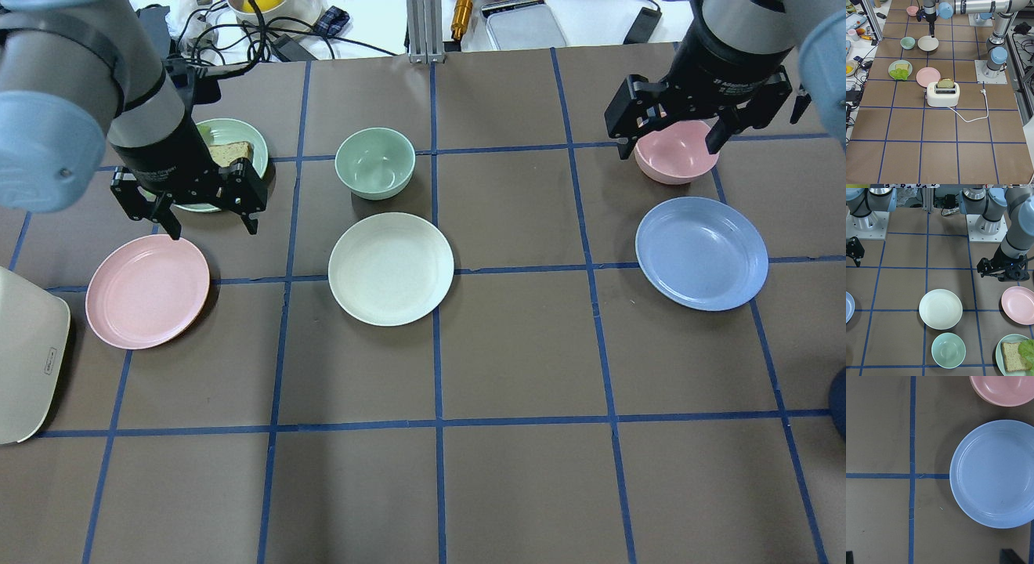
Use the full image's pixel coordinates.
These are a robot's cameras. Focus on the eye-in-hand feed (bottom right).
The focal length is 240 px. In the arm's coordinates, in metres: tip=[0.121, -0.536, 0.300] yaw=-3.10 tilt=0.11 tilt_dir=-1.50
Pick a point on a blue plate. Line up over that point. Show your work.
Blue plate: at (1004, 473)
Where the gripper would land: (914, 498)
Offset right in the image ≈ 0.173 m
Offset up in the image ≈ 0.043 m
Image right, in the arm's axes = (cos(yaw), sin(yaw)) = (cos(-3.10), sin(-3.10)) = (-0.999, -0.042)
Image up, in the arm's axes = (-sin(yaw), cos(yaw)) = (0.042, -0.999)
Move = offset right × image right + offset up × image up = 0.173 × (-0.999, -0.042) + 0.043 × (0.042, -0.999) = (-0.171, -0.050) m
Goal = tip + move = (0.121, -0.536) + (-0.171, -0.050) = (-0.050, -0.586) m
Length of the move = √((-0.171)² + (-0.050)²) = 0.178 m
Lined up before moving (within 0.02 m)? 0.178 ≥ 0.02, so no
